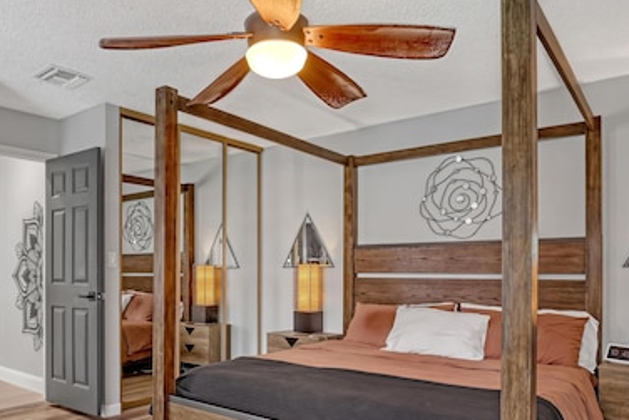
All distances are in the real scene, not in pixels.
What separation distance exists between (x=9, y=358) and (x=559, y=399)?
5242mm

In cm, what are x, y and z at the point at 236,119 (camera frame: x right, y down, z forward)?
(-49, -54, 324)

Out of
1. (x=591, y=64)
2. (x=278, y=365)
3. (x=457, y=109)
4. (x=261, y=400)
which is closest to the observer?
(x=261, y=400)

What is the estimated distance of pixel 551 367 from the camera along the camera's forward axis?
3.30 meters

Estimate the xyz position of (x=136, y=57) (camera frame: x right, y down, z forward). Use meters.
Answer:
(-1.18, -0.99, 3.44)

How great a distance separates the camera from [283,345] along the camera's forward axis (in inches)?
183

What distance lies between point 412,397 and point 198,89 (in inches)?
112

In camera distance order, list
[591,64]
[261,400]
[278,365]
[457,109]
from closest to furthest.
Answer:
[261,400]
[278,365]
[591,64]
[457,109]

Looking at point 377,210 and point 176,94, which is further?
point 377,210

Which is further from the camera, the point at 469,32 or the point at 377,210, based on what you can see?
the point at 377,210

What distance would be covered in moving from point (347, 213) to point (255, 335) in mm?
1661

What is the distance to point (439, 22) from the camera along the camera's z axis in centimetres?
314

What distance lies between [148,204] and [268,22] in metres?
2.82

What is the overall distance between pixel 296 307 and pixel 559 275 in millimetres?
2226

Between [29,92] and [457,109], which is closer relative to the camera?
[29,92]

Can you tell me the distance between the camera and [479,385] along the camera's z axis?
2703mm

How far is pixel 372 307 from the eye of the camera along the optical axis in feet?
14.4

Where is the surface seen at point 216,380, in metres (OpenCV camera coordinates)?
(-0.56, 0.98, 2.86)

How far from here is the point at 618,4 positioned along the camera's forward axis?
302 centimetres

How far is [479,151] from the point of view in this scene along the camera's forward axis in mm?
4527

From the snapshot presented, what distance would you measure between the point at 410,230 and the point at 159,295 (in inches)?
102

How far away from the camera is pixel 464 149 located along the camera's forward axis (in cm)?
429

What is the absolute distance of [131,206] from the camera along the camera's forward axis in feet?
14.8
